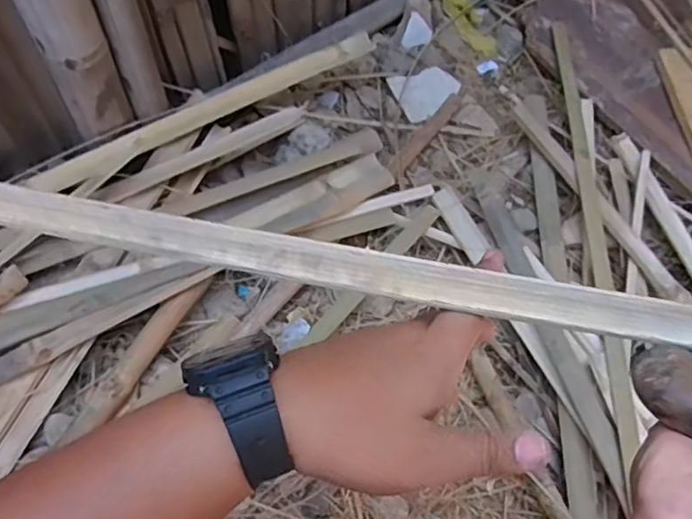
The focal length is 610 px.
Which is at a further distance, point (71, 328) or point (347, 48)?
point (347, 48)

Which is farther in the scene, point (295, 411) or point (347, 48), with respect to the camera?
point (347, 48)

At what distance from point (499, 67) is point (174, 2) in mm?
564

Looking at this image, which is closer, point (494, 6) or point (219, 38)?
point (219, 38)

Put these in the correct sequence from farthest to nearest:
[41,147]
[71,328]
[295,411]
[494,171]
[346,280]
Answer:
[494,171] → [41,147] → [71,328] → [346,280] → [295,411]

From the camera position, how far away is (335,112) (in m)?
1.00

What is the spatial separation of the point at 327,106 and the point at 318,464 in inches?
33.15

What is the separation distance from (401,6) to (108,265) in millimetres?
677

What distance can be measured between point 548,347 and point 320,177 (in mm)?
408

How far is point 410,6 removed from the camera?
1078mm

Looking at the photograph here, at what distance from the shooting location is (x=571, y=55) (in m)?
1.06

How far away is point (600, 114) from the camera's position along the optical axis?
39.70 inches

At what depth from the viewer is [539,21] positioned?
110.9 cm

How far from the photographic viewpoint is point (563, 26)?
1097 millimetres

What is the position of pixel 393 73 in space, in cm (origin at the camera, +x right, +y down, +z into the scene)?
(8.0, -31.0, 104.6)

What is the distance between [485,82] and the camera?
42.79 inches

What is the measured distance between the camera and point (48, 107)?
842mm

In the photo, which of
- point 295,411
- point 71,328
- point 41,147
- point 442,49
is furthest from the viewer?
point 442,49

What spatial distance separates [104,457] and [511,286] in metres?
0.20

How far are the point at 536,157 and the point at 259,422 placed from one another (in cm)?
84.3

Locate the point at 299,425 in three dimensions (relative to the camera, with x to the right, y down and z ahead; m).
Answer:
(-0.019, 0.070, 0.253)

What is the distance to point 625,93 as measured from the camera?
1025 mm

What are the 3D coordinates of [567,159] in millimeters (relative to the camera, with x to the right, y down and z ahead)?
(351, -157, 968)
